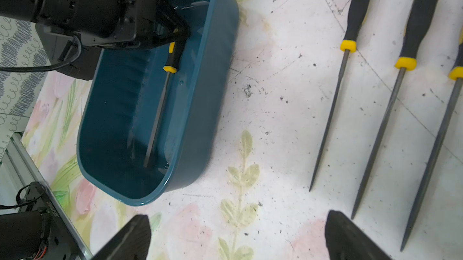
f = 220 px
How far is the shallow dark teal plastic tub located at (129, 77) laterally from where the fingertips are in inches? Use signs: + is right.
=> -5.8
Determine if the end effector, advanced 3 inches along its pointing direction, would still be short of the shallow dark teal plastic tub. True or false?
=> True.
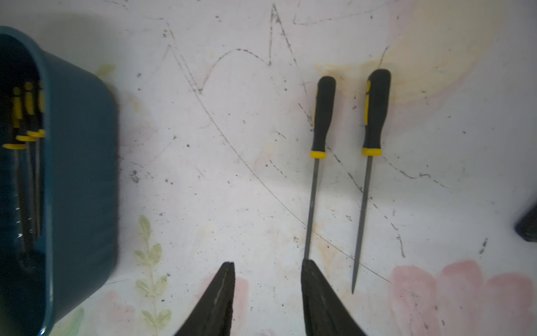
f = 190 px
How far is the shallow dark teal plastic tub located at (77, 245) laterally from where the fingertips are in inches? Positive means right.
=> -6.4
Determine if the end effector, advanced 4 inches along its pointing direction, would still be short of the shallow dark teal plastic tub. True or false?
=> False.
